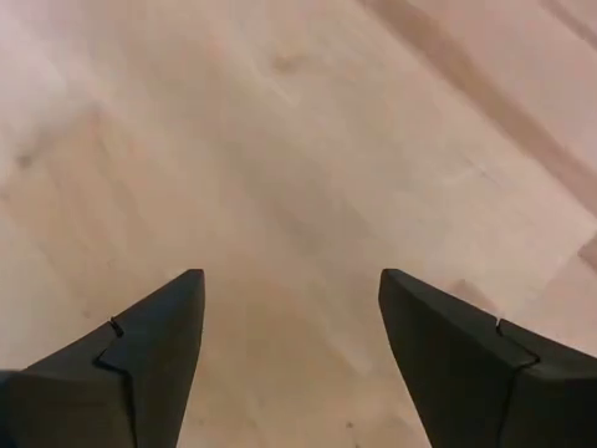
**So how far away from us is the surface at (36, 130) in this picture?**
12.3cm.

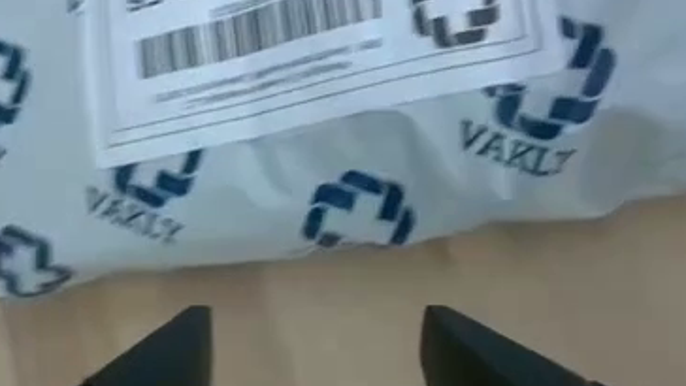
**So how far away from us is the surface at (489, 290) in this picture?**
14.4cm.

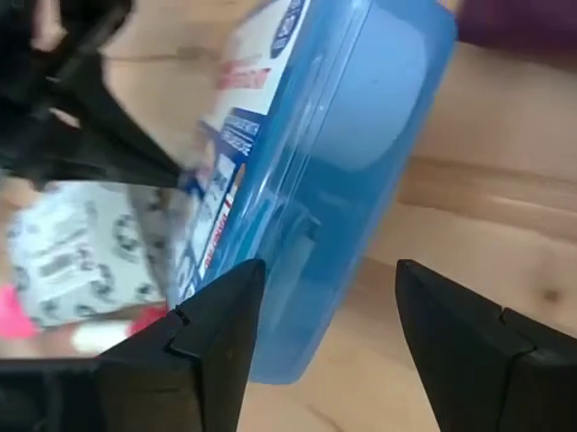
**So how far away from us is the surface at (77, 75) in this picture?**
20.1cm.

